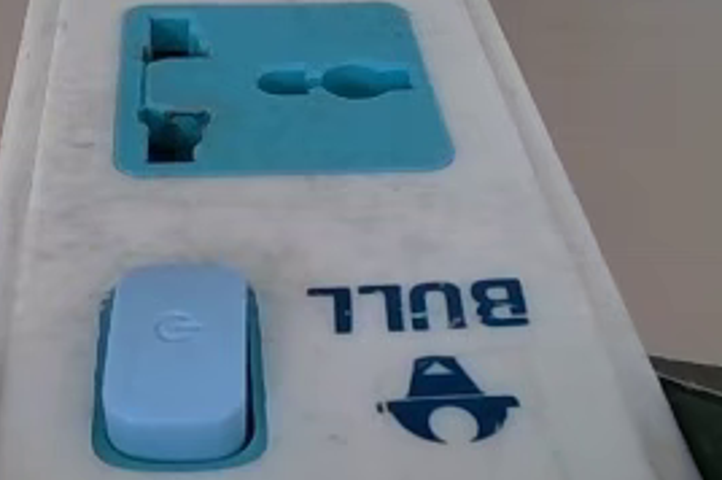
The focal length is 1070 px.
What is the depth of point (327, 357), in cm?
8.2
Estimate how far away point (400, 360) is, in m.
0.081
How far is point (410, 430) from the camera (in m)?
0.077
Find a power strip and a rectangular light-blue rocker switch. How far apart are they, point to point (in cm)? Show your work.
Power strip: pixel (316, 467), depth ~ 7.4 cm
Rectangular light-blue rocker switch: pixel (173, 373), depth ~ 7.6 cm
Offset across the image ~ 1.2 cm
Depth offset = 7.6 - 7.4 = 0.2 cm
Total distance = sqrt(offset across the image**2 + depth offset**2) = sqrt(1.2**2 + 0.2**2) = 1.2 cm
